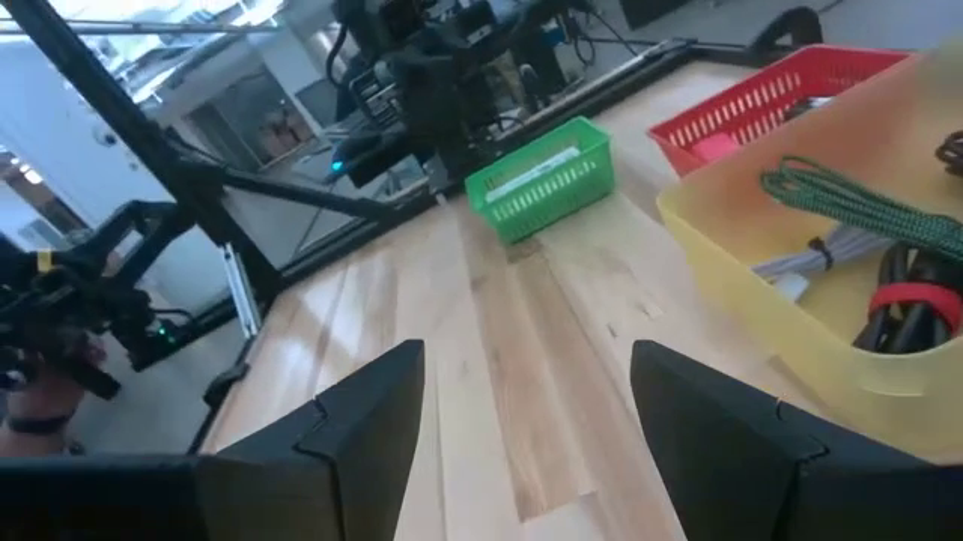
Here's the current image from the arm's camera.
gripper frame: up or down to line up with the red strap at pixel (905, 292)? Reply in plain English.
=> In the tool frame, pointing straight at the red strap at pixel (905, 292) requires the gripper to move down.
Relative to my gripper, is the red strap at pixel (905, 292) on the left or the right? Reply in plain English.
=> From what I can see, right.
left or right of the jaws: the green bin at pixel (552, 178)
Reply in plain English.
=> Right, that's it.
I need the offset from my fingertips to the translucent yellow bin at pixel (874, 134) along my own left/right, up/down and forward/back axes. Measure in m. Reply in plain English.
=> Move 0.243 metres to the right, 0.030 metres up and 0.230 metres forward.
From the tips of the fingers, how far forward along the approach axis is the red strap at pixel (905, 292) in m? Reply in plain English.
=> Around 0.106 metres forward.
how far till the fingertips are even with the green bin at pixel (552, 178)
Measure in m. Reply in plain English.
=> About 0.383 metres along the axis.
